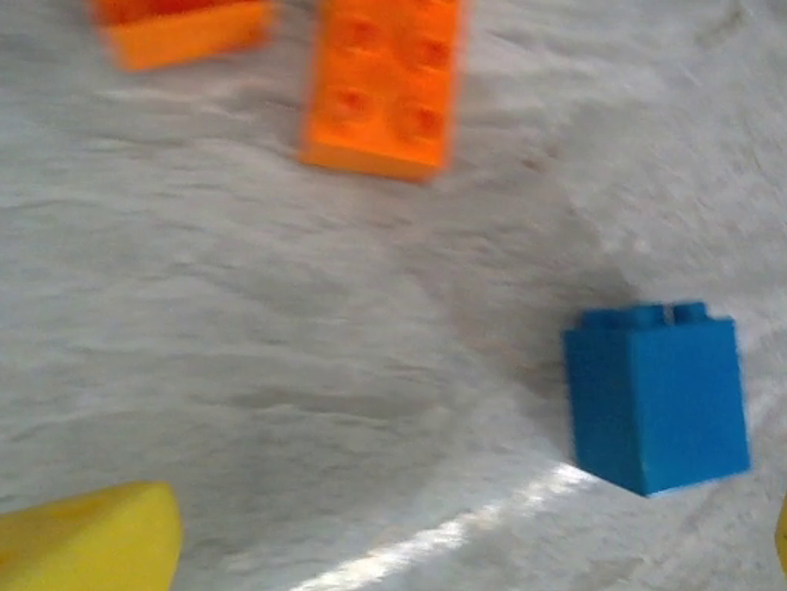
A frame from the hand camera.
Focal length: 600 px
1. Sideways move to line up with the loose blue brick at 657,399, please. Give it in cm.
right by 4.1
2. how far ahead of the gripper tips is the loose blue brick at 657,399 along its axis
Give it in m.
0.046
